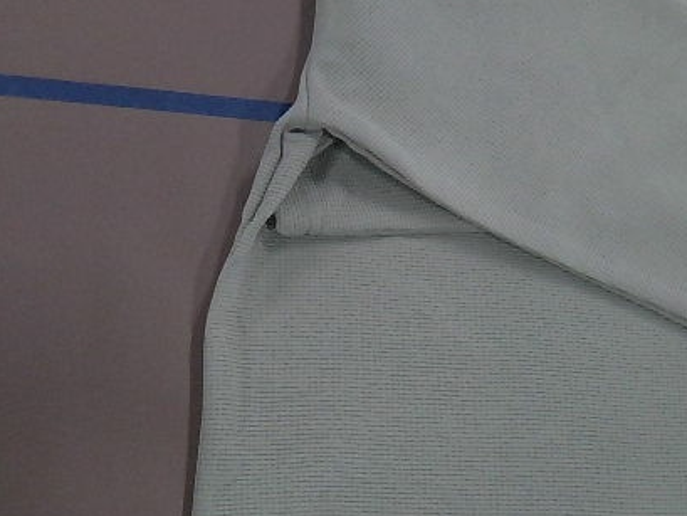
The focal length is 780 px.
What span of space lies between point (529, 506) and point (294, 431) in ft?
0.341

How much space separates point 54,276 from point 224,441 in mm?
97

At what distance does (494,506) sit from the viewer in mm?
319

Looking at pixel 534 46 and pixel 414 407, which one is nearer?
pixel 414 407

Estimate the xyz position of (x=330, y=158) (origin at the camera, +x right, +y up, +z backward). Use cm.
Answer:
(-0.6, 4.4, -35.4)

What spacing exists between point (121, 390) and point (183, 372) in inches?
1.00

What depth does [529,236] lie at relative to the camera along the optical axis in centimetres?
35.5

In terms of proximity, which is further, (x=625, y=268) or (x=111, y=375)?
(x=625, y=268)

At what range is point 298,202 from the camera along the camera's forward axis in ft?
1.132

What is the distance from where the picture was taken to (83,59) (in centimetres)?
35.3

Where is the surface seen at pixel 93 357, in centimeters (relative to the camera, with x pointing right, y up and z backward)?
(-10.1, -4.0, -31.4)

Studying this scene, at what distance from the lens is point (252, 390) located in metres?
0.318

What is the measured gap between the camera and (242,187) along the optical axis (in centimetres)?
34.6

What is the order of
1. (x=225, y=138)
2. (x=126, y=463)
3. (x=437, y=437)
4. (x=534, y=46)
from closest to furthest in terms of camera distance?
(x=126, y=463) → (x=437, y=437) → (x=225, y=138) → (x=534, y=46)

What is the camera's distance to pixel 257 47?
14.49 inches

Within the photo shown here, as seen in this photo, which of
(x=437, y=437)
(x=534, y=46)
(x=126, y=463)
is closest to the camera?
(x=126, y=463)

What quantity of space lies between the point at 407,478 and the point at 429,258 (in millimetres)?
96

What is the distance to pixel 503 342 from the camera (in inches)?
13.41

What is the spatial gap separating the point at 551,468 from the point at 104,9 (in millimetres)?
284

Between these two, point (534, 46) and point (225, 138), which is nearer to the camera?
point (225, 138)

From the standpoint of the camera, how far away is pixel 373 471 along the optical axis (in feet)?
1.039

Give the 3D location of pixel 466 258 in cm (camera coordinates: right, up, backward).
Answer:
(5.5, 0.0, -34.9)

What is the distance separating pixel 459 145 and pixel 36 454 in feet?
0.735
